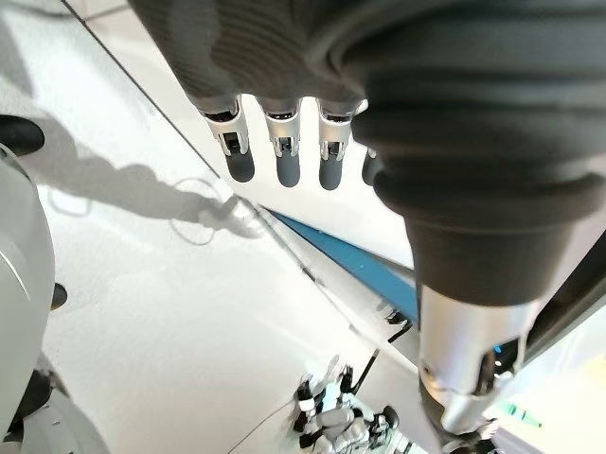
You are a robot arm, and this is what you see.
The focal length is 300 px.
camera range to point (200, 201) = 759 mm
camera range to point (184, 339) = 825 mm
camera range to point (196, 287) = 811 mm
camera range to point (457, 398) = 81 mm
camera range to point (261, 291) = 959 mm
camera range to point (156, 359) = 790 mm
